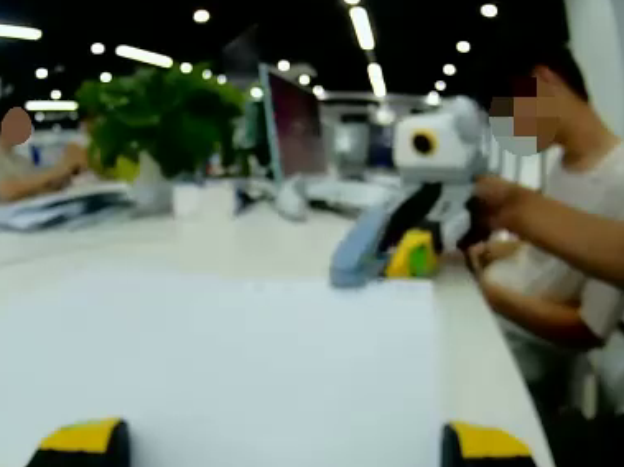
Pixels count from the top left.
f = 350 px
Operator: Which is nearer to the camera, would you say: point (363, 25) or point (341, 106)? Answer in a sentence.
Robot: Point (363, 25) is closest.
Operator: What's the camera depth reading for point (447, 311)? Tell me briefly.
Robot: Approximately 22.6 centimetres.
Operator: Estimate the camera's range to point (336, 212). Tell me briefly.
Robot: 57.6 centimetres.
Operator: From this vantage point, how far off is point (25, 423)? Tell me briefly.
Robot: Close to 9.4 centimetres.
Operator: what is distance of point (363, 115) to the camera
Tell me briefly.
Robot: 570.9 centimetres, roughly.
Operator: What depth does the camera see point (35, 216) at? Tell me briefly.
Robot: Roughly 46.5 centimetres.
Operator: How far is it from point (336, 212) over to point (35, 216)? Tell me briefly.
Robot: Around 52.7 centimetres.
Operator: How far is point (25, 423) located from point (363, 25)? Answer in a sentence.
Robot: They're about 508.9 centimetres apart.
